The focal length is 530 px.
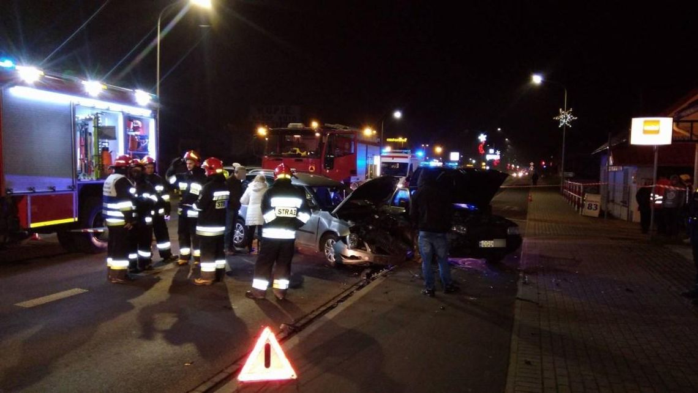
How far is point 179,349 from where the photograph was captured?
507cm

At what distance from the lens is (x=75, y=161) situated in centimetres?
941

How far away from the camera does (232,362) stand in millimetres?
4828

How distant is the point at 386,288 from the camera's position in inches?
299

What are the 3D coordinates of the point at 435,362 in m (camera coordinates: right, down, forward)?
(0.77, 1.49, 4.77)

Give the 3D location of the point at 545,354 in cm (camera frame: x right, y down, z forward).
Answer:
(184, 148, 498)

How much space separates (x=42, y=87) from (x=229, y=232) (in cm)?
391

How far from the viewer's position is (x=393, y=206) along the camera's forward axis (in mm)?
10219

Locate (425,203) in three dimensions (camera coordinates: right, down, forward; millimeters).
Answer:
(1023, 94, 7086)

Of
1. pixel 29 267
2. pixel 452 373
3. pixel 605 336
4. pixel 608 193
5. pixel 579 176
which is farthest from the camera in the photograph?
pixel 579 176

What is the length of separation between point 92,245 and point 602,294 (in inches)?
338

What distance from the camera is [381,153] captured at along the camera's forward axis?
26.1 meters

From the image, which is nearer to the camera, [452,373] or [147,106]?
[452,373]

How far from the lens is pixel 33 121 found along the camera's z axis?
8.65m

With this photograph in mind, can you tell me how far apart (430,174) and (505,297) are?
77.5 inches

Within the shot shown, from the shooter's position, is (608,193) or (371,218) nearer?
(371,218)

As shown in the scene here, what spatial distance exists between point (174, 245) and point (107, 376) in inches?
275

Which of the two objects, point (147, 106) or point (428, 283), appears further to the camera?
point (147, 106)

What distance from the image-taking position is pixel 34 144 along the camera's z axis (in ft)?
28.4

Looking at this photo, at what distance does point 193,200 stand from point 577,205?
1861 centimetres

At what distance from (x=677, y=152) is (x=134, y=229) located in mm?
17249

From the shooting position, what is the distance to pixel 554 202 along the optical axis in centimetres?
2686

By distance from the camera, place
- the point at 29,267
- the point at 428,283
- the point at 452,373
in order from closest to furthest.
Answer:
the point at 452,373 < the point at 428,283 < the point at 29,267
